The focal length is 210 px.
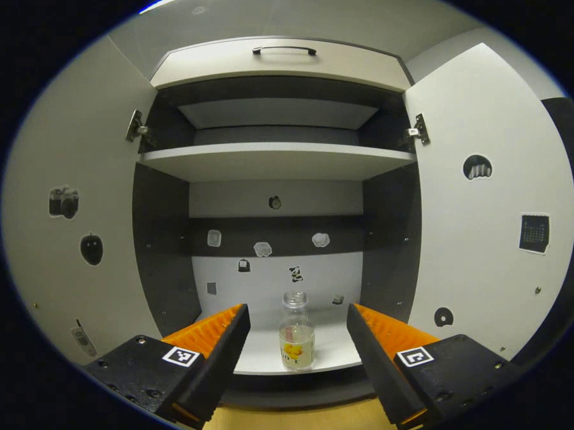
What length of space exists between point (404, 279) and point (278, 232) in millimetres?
327

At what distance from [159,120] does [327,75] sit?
311 millimetres

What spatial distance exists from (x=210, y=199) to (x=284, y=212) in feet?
0.66

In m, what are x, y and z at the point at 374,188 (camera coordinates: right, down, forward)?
(0.215, -0.074, 0.465)

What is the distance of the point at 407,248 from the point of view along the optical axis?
32.5cm

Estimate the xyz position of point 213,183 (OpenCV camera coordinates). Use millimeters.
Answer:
(-196, -94, 515)

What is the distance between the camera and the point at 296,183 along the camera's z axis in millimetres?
525

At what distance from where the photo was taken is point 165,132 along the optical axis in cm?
32.4

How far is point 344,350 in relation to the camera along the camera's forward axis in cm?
32.5

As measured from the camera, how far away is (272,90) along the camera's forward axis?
311 millimetres

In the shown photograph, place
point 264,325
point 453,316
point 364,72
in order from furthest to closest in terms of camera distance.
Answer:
point 264,325 → point 364,72 → point 453,316

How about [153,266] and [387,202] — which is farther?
[387,202]

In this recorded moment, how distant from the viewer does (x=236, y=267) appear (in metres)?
0.52

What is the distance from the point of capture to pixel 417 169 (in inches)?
11.35

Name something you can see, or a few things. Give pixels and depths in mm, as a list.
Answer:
- bottle [296, 331]: 254 mm

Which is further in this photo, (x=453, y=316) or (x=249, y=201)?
(x=249, y=201)

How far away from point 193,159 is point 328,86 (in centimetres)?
27.4

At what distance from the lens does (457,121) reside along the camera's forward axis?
165 mm
